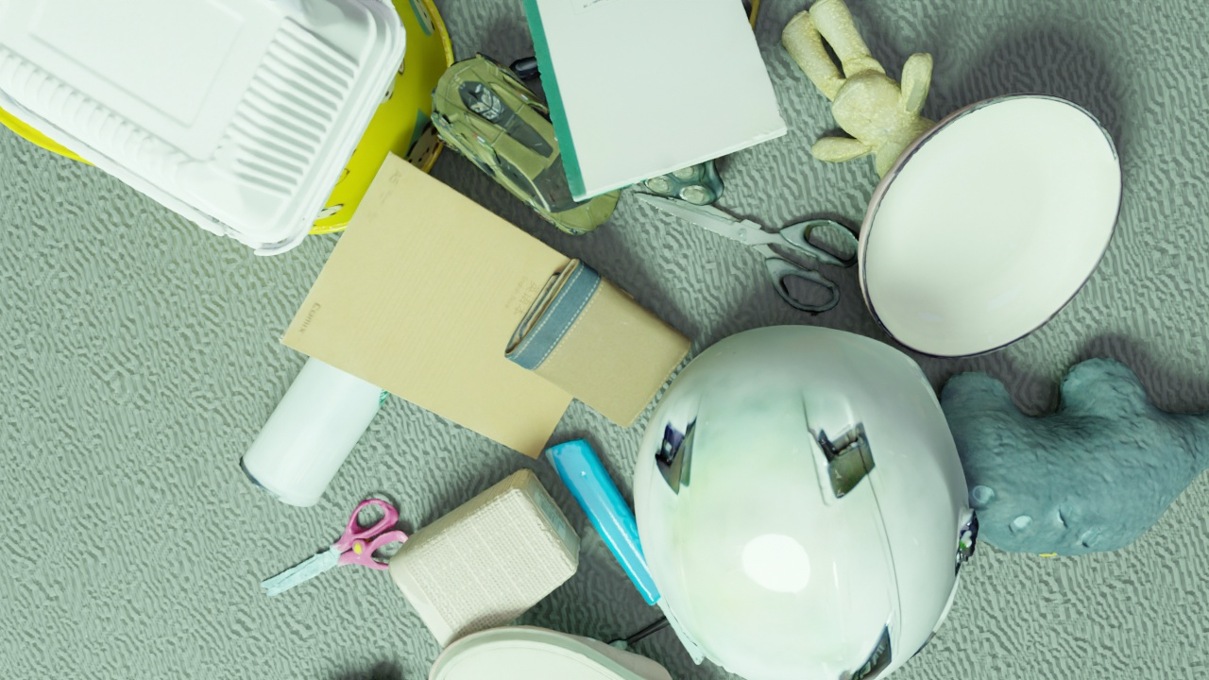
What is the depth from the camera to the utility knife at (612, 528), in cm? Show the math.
Edges: (559, 443), (660, 601)
True span across the view ≈ 14.5 cm
Span in the image = sqrt((660 - 559)^2 + (601 - 443)^2) = 188 px
Focal length ≈ 870 px
Distance from the camera = focal length * true span / span in the image = 870 * 14.5 / 188 = 67.1 cm
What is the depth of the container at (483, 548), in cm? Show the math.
Edges: (413, 609), (561, 510)
True span across the view ≈ 13.3 cm
Span in the image = sqrt((561 - 413)^2 + (609 - 510)^2) = 178 px
Distance from the camera = focal length * true span / span in the image = 870 * 13.3 / 178 = 65.0 cm
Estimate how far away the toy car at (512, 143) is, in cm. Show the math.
Edges: (440, 78), (614, 210)
True span across the view ≈ 15.9 cm
Span in the image = sqrt((614 - 440)^2 + (210 - 78)^2) = 218 px
Distance from the camera = focal length * true span / span in the image = 870 * 15.9 / 218 = 63.5 cm
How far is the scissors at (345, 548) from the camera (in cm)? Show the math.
Edges: (270, 596), (388, 501)
True span across the view ≈ 12.1 cm
Span in the image = sqrt((388 - 270)^2 + (596 - 501)^2) = 151 px
Distance from the camera = focal length * true span / span in the image = 870 * 12.1 / 151 = 69.7 cm
